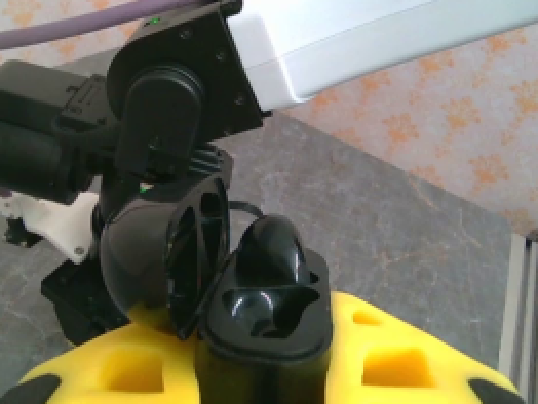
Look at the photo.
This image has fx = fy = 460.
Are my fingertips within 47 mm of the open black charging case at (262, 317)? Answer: yep
